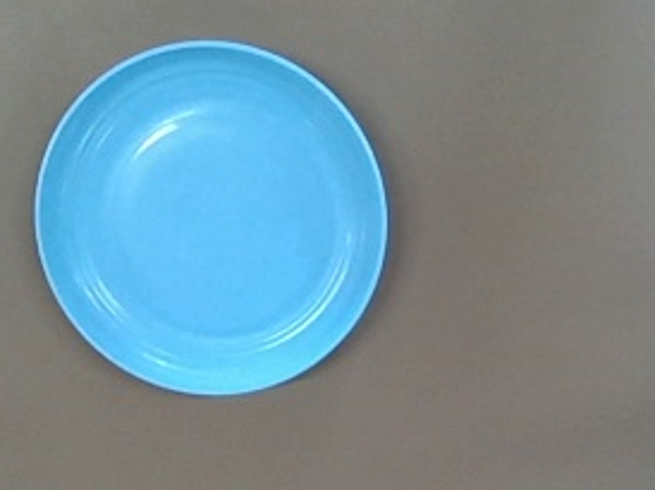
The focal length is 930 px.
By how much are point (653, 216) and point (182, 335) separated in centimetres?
28.4

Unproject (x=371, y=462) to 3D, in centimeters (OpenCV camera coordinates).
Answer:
(2.8, 13.7, 57.1)

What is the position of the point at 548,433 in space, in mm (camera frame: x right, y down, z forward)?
(137, 117, 568)

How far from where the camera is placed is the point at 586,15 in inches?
21.00

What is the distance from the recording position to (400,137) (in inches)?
21.38

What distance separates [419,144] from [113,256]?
0.623 ft

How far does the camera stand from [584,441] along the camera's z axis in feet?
1.864

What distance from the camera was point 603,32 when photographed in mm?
534

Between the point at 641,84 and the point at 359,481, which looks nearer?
the point at 641,84

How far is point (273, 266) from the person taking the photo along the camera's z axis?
549 mm

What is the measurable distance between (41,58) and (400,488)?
0.335 meters

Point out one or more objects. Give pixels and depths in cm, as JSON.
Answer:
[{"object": "round blue plate", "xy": [213, 216], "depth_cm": 54.6}]

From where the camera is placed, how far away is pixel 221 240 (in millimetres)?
547

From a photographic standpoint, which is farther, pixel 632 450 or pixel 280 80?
pixel 632 450

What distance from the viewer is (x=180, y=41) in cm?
53.6

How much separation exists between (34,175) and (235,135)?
122mm

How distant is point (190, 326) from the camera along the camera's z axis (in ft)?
1.816
